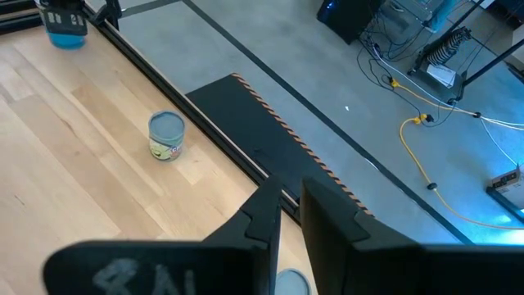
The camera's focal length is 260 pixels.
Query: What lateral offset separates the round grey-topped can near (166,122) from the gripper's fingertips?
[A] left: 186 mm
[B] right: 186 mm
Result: [A] left: 186 mm
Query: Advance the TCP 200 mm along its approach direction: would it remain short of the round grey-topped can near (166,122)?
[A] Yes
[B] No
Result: [A] Yes
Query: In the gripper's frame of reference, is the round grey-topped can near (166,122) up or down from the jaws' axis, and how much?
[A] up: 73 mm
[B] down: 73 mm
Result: [B] down: 73 mm
